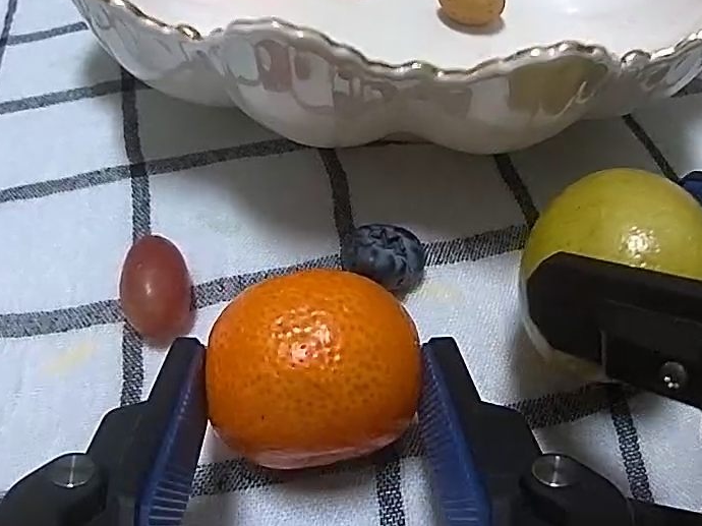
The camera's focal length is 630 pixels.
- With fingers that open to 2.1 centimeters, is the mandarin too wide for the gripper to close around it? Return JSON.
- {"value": true}
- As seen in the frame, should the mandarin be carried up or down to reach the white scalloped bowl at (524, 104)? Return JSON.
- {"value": "up"}
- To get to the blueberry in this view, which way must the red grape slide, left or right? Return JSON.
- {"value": "right"}
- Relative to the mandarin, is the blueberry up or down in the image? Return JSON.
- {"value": "up"}
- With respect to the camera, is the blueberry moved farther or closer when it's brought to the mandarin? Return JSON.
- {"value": "closer"}
